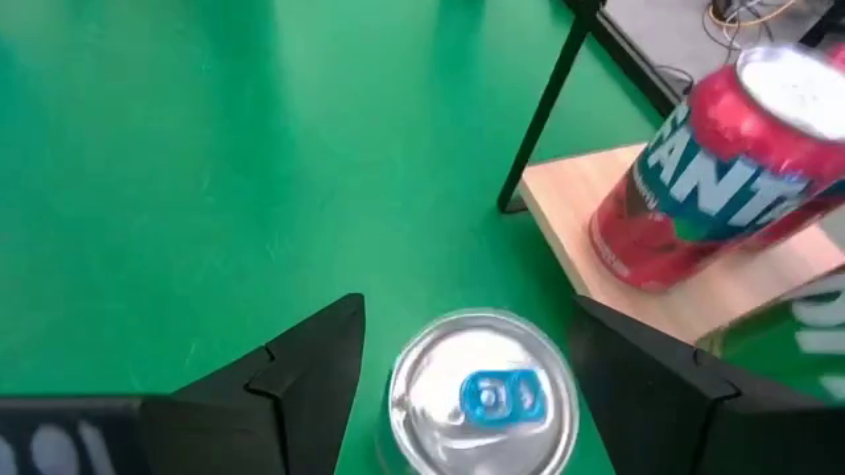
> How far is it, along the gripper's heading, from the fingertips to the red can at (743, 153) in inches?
2.7 inches
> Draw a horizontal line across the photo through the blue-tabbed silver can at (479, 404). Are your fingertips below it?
no
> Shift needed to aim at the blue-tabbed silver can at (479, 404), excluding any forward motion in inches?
right by 0.1 inches, down by 1.0 inches
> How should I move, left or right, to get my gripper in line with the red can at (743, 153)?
right
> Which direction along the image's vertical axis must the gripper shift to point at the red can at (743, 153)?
up
